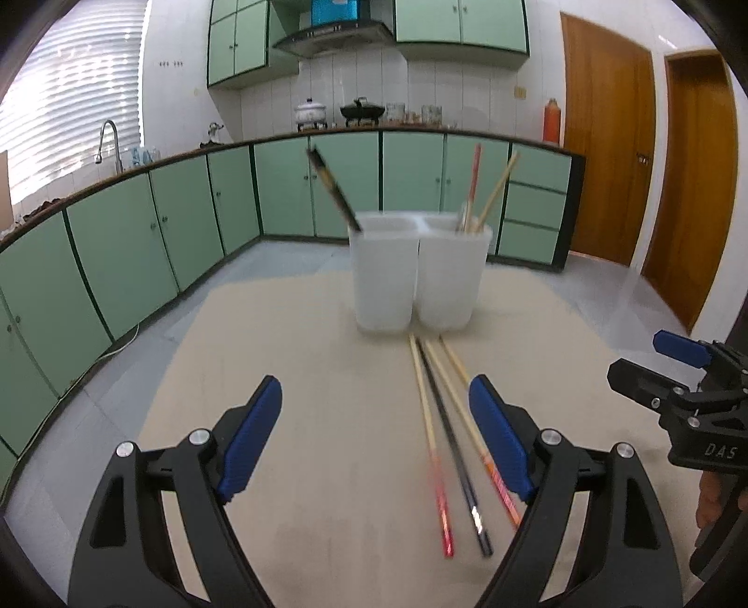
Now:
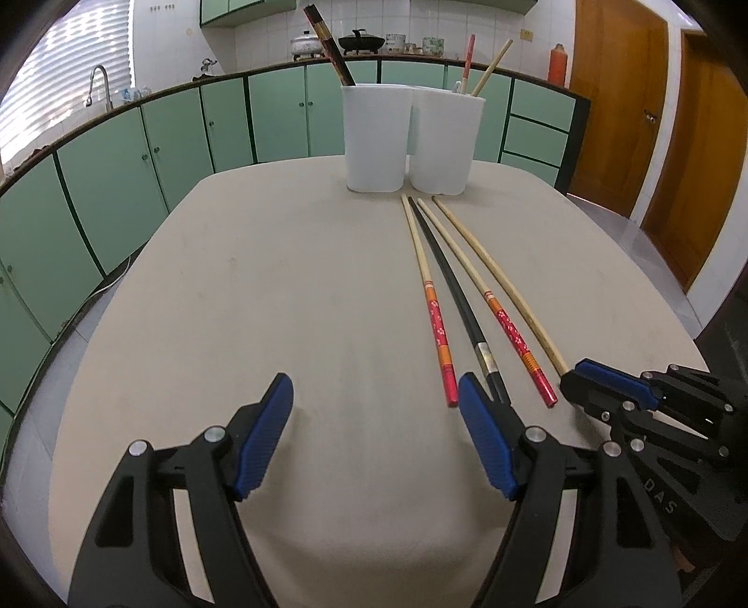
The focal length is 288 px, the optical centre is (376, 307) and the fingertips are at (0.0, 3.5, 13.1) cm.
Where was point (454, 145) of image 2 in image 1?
[459, 284]
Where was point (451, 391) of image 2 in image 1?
[448, 548]
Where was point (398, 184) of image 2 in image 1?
[406, 320]
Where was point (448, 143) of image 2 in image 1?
[453, 284]
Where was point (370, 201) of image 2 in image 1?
[379, 346]
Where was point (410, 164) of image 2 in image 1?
[417, 292]
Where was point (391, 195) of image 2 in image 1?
[399, 335]
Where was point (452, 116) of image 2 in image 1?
[458, 257]
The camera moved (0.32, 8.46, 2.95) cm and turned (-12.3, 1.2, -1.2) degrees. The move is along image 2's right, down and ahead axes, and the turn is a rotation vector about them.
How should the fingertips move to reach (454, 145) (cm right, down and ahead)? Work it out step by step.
Same point in image 1: (459, 284)
Lens distortion: too large to triangulate
Depth by eye: about 26.2 cm
Right of the camera: about 8.2 cm
Down from the camera: about -17.1 cm
Offset = (right, down, depth) - fingertips = (8.2, -17.1, 26.2) - (0.0, 3.5, 13.1) = (8.2, -20.6, 13.1) cm
If I closed now, would that point be between the fingertips? no
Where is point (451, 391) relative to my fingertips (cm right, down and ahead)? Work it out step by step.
Same point in image 1: (448, 548)
Lens distortion: too large to triangulate
Depth by eye: about 13.6 cm
Right of the camera: about 3.8 cm
Down from the camera: about 4.2 cm
Offset = (right, down, depth) - fingertips = (3.8, 4.2, 13.6) - (0.0, 3.5, 13.1) = (3.8, 0.7, 0.5) cm
If I closed now, would that point be between the fingertips? maybe
